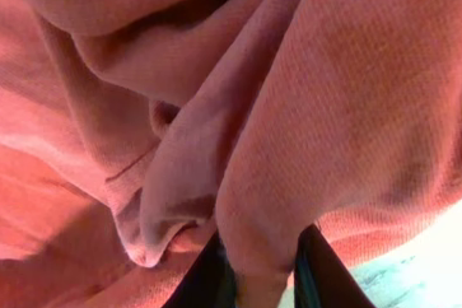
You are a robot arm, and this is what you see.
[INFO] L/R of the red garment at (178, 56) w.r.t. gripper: left
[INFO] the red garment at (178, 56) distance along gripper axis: 19mm
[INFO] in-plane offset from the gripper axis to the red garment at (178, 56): left by 19mm / up by 41mm
